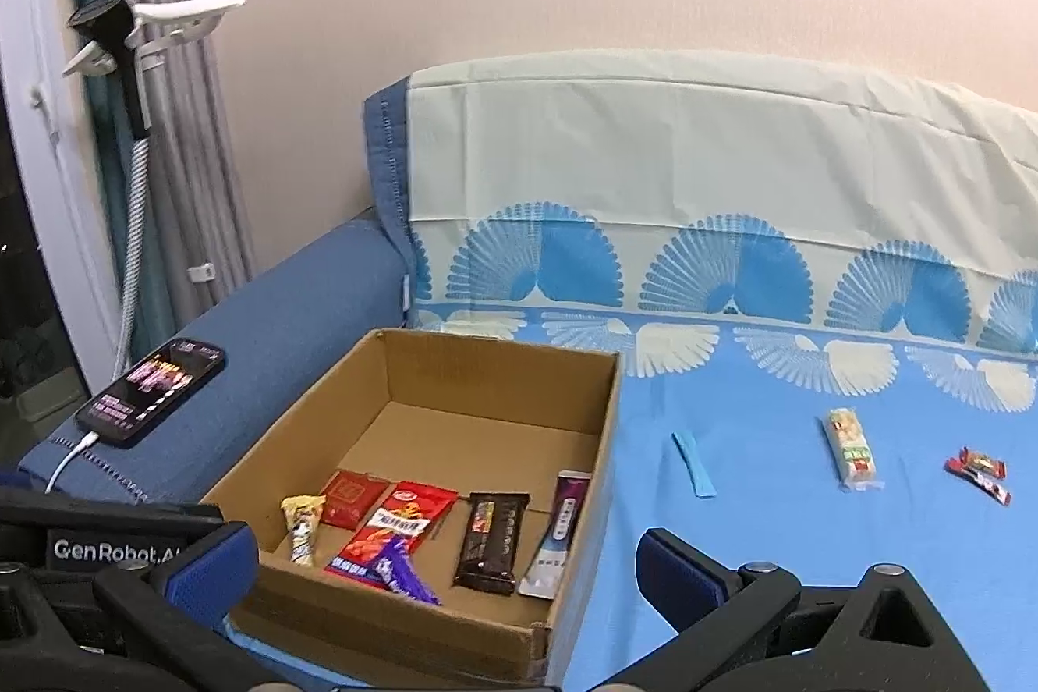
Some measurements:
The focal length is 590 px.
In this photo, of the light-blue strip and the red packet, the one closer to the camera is the red packet.
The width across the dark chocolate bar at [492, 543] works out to 0.05 metres.
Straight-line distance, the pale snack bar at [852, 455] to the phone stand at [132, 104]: 1.10 metres.
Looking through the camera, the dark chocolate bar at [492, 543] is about 0.47 metres away.
